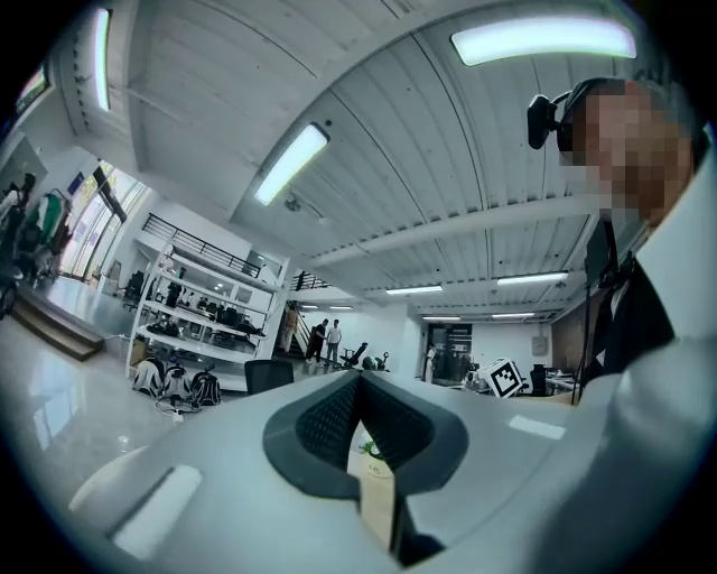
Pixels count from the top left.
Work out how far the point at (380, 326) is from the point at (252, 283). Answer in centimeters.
349.3 centimeters.
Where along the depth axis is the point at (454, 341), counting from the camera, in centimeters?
460.9 centimeters.
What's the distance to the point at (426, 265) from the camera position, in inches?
121.6 inches.
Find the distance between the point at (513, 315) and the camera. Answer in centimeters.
350.2 centimeters.
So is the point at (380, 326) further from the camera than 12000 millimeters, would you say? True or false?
False.
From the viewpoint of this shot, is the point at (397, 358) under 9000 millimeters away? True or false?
True.
